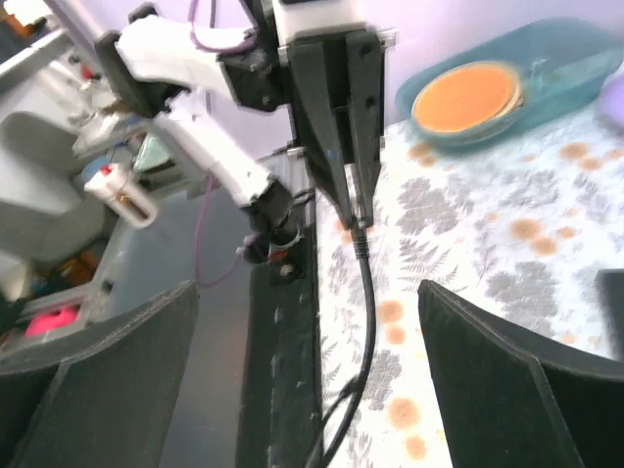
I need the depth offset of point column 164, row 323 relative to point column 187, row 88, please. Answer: -17.3 inches
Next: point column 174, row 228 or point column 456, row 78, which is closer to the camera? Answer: point column 456, row 78
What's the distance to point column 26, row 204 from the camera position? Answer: 68.8 inches
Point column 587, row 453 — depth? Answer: 2.4 inches
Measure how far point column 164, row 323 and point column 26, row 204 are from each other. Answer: 81.6 inches
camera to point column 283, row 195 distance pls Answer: 26.3 inches
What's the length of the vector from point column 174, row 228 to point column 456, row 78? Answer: 28.2 inches
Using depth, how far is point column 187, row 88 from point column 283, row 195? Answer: 8.8 inches
